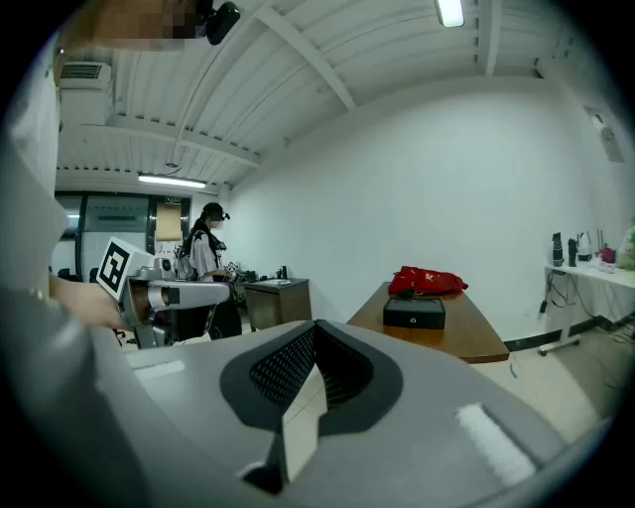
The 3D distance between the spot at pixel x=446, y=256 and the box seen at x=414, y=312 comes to 33.5 in.
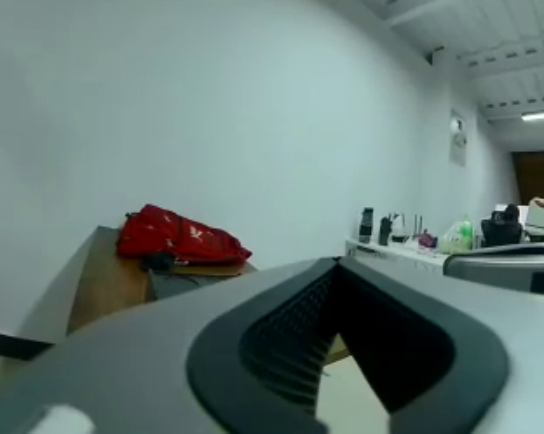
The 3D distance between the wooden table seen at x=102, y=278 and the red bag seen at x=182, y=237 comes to 14.4 in.
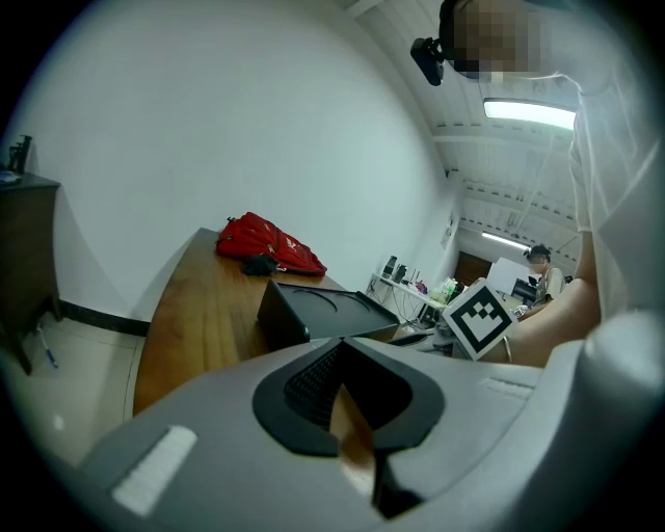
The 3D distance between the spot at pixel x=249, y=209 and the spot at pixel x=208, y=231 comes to 9.2 in.
